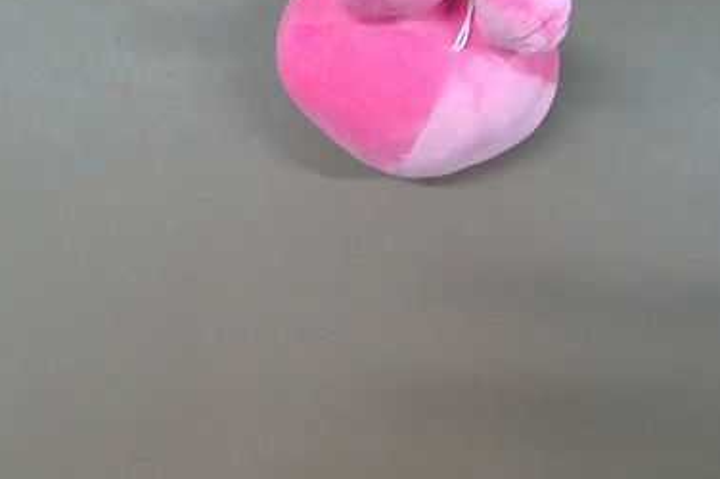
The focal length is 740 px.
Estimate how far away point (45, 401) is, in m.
0.618
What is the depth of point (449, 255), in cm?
57.5
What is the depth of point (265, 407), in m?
0.610
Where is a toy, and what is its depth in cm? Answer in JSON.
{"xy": [416, 43], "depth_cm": 40.8}
